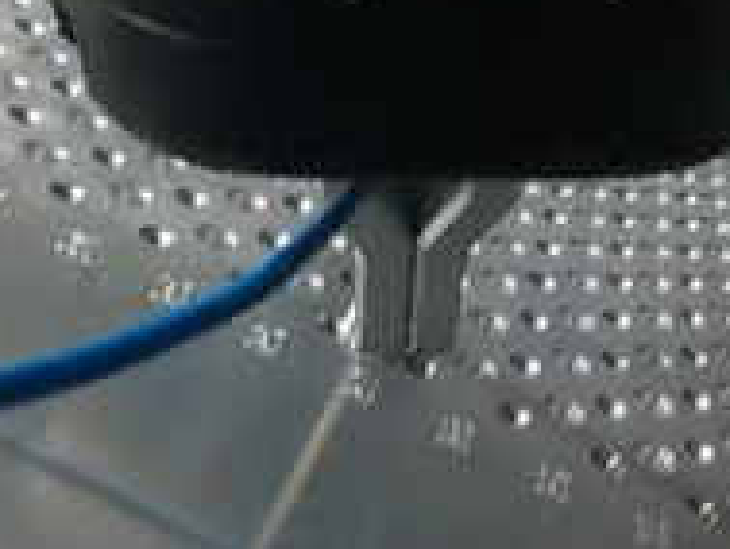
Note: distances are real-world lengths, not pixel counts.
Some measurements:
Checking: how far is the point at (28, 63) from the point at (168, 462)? Roughly 12.7 centimetres.
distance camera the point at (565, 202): Around 33.0 centimetres.
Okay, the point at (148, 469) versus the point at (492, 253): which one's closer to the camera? The point at (148, 469), by the look of it.
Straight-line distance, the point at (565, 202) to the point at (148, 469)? Roughly 18.3 centimetres.
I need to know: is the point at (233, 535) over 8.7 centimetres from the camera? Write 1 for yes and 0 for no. 1
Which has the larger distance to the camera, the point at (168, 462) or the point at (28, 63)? The point at (28, 63) sits farther back.
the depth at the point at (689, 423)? Close to 25.8 centimetres.
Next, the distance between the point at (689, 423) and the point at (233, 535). The distance is about 12.2 centimetres.
